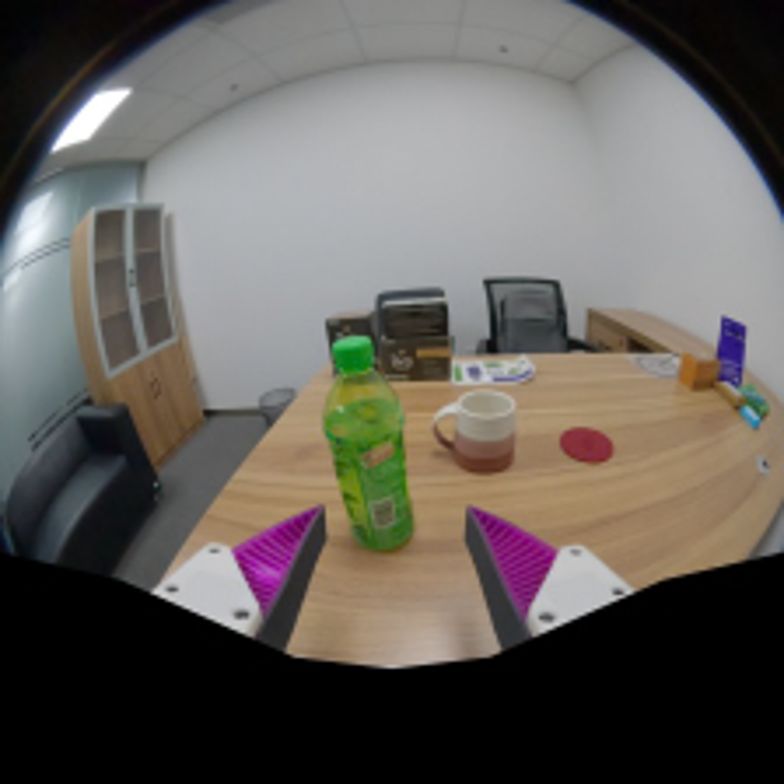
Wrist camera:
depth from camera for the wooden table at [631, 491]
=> I'd estimate 26.7 cm.
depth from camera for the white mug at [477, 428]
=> I'd estimate 33.4 cm.
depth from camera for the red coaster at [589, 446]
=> I'd estimate 36.2 cm.
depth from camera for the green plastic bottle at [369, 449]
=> I'd estimate 21.2 cm.
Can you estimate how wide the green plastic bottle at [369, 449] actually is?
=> About 5.4 cm, judging by the image.
